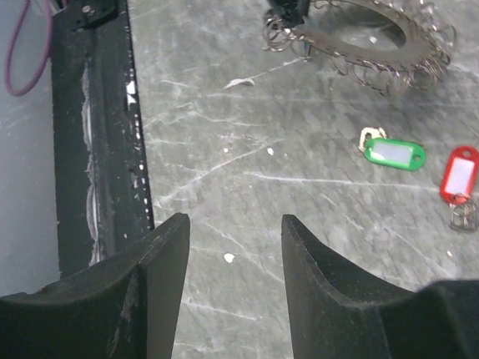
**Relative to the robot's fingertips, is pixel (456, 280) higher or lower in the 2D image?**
lower

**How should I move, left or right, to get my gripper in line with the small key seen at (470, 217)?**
right

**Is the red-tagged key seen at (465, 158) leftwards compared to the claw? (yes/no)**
no

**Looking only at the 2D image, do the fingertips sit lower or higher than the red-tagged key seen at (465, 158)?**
lower

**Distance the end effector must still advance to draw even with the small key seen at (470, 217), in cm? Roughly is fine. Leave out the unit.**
7

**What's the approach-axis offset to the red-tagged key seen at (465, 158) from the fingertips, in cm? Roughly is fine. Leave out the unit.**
12

